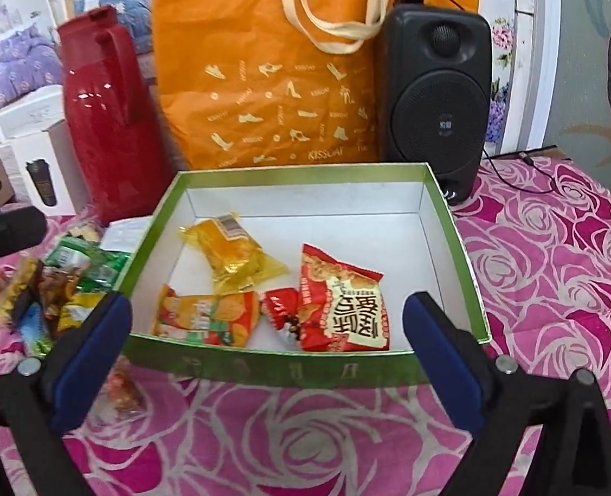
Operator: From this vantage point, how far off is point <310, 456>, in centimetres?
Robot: About 20 cm.
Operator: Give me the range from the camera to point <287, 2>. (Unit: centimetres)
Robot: Roughly 27 cm from the viewpoint.
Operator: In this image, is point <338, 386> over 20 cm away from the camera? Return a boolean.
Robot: True
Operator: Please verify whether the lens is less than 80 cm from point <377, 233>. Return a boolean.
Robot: True
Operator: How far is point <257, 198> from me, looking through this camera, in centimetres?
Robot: 37 cm or so.
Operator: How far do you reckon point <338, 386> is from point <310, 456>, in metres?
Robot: 0.06 m or so.
